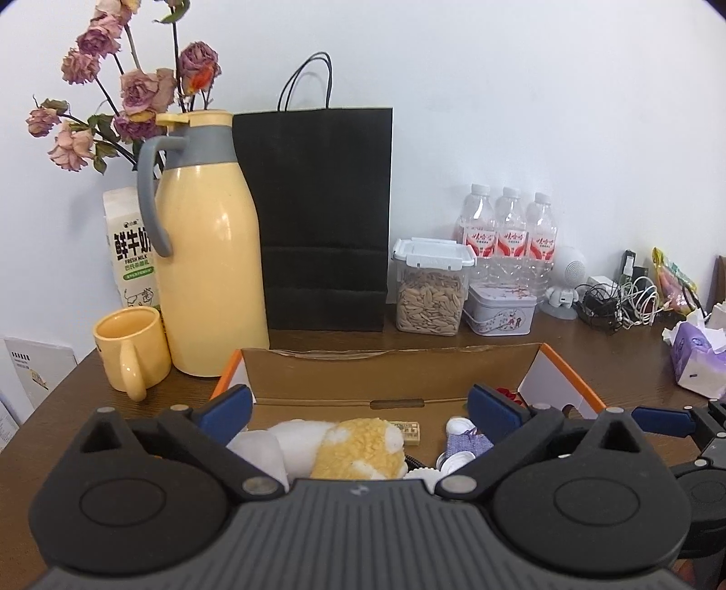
**Question:** From where the camera stands, is the yellow plush toy at x=358, y=446 or the cardboard box at x=389, y=371 closer?
**Answer:** The yellow plush toy

**Question:** Tell me how far into the scene pixel x=481, y=255 sits, measured from the camera.
**Answer:** About 546 millimetres

**Question:** What is the depth value of pixel x=612, y=427?
**Answer:** About 73 millimetres

**Question:** quick q: pixel x=154, y=482 farther from cam than pixel x=393, y=210? (yes/no)
**Answer:** No

**Question:** What's the distance from my viewpoint to pixel x=285, y=261?
**Answer:** About 488 millimetres

